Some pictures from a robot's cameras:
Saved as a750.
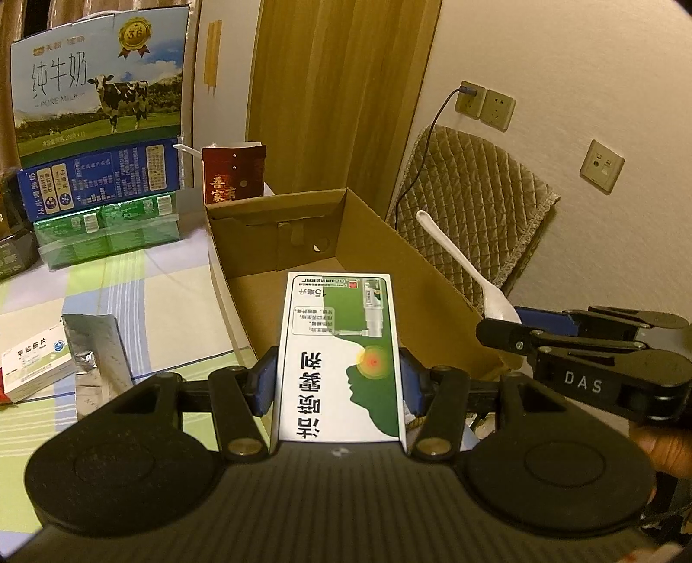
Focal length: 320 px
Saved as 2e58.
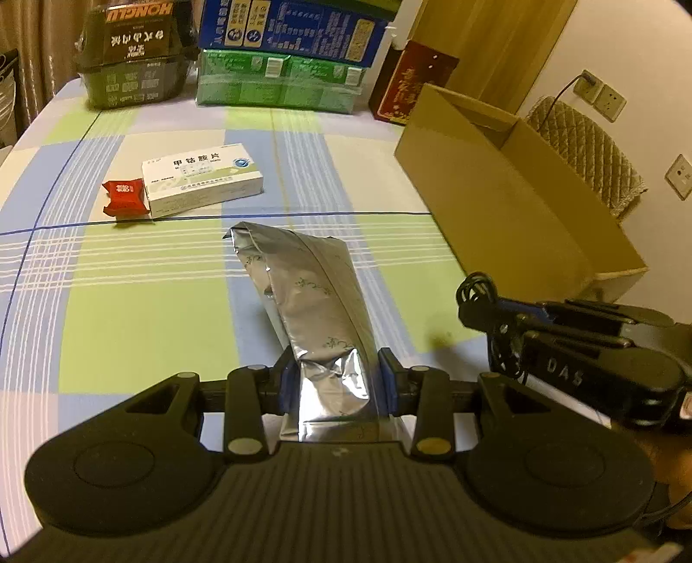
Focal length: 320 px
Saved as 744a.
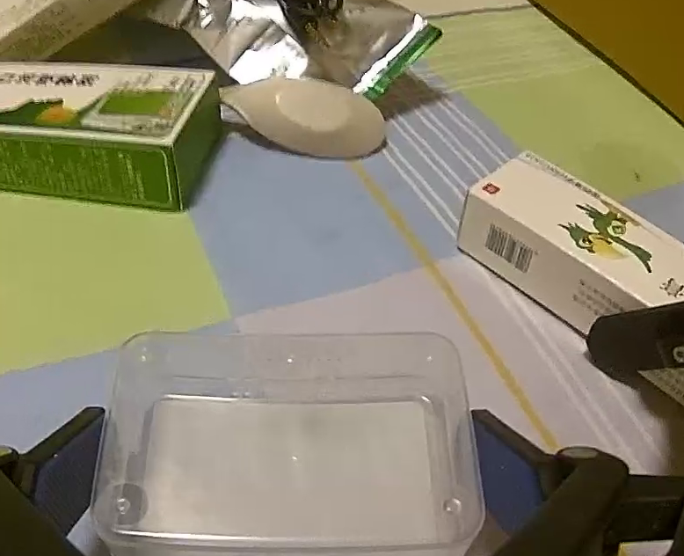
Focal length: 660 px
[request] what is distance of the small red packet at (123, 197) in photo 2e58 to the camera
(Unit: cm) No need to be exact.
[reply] 25
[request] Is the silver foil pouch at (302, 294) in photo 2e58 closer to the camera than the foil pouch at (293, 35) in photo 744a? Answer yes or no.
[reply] yes
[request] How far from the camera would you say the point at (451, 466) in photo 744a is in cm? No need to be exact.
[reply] 13
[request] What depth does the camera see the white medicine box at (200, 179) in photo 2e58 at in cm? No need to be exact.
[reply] 29
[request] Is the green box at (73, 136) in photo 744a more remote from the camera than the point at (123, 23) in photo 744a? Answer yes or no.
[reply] no
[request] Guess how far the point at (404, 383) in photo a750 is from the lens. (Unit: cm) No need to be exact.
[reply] 13
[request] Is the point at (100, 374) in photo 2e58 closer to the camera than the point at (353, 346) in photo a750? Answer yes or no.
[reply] no
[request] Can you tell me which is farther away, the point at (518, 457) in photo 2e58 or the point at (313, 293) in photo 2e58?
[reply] point at (313, 293) in photo 2e58
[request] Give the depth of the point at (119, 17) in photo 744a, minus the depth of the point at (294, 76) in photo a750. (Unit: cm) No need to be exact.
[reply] -33
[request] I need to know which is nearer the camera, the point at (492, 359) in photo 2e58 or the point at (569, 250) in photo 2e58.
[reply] point at (492, 359) in photo 2e58
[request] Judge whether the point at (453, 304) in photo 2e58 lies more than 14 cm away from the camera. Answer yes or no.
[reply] yes
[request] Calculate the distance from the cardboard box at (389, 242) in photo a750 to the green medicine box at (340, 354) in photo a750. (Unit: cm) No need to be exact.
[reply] 29
